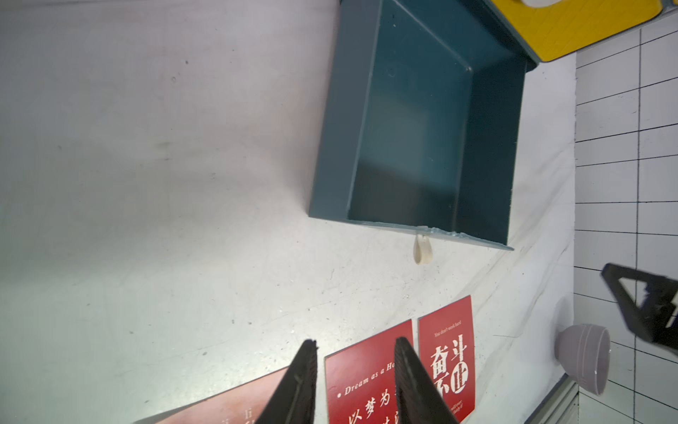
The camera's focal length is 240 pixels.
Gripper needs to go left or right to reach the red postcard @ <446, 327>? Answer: right
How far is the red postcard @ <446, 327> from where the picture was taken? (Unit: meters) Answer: 0.274m
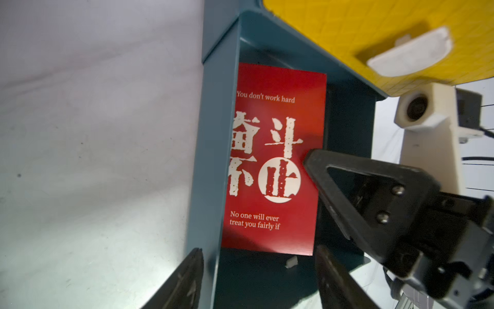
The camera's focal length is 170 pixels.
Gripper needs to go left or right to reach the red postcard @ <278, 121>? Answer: right
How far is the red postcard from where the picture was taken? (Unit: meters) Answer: 0.151m
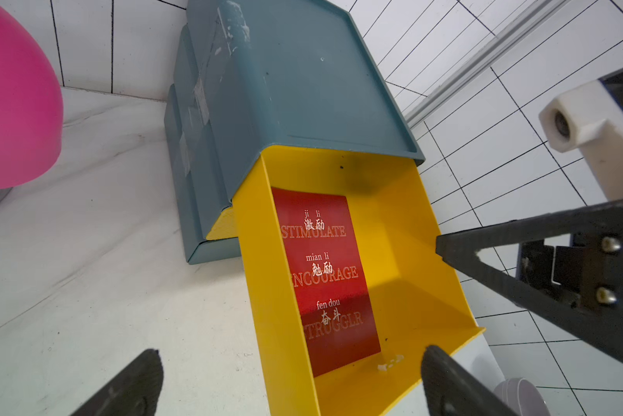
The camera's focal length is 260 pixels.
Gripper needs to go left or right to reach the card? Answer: right
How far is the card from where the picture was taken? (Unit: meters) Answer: 0.224m
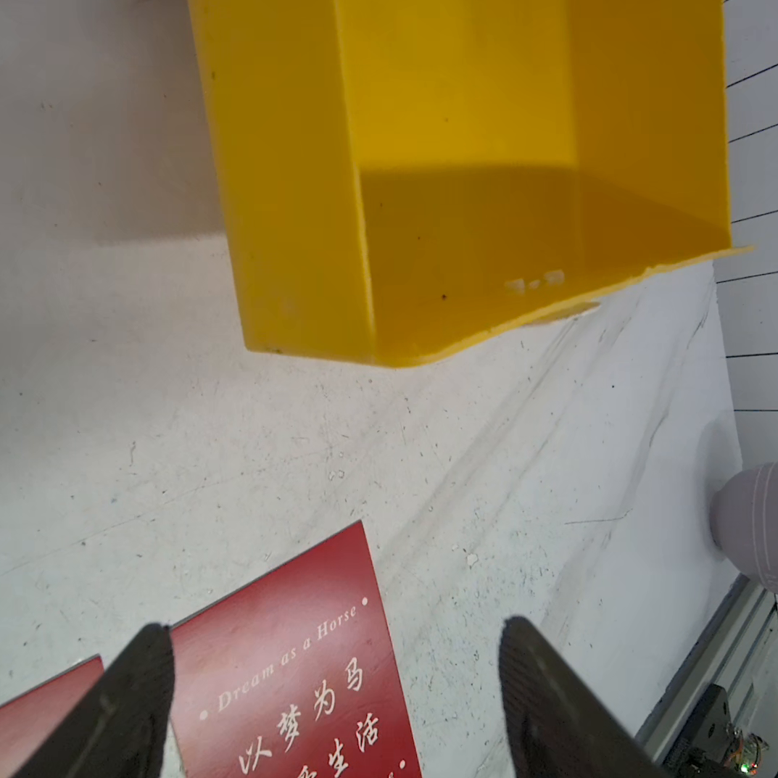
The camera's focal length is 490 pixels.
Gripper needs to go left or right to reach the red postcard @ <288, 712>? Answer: left
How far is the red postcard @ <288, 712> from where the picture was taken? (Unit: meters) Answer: 0.198m
